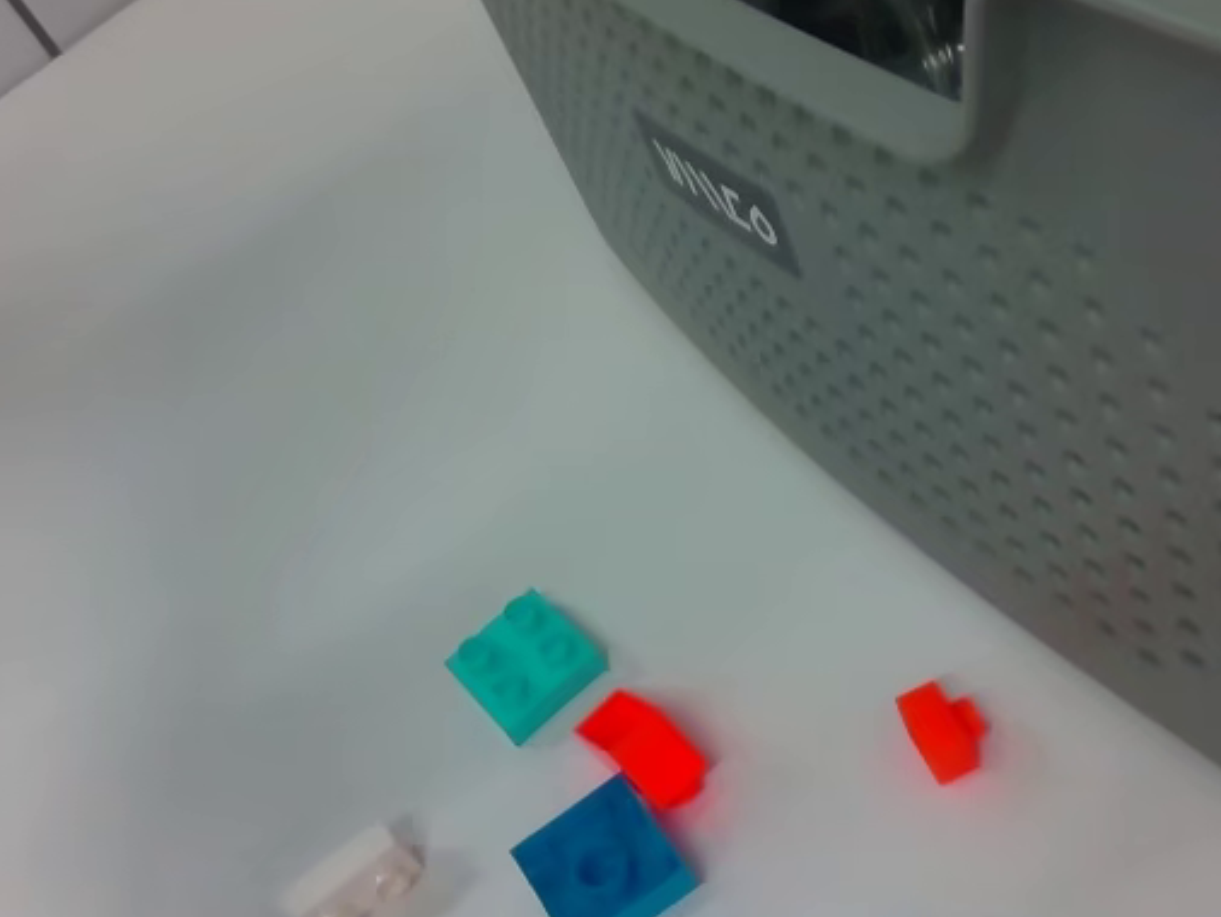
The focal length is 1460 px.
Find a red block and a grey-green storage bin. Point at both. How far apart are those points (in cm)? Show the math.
Red block: at (939, 729), depth ≈ 31.3 cm
Grey-green storage bin: at (1014, 295), depth ≈ 22.3 cm
Gap in the image plane ≈ 7.7 cm
Depth gap = 31.3 − 22.3 = 9.0 cm
Distance = √(gap in the image plane² + depth gap²) = √(7.7² + 9.0²) = 11.8 cm
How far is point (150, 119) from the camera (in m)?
0.649
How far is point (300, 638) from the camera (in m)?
0.427
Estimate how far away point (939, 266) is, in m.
0.236
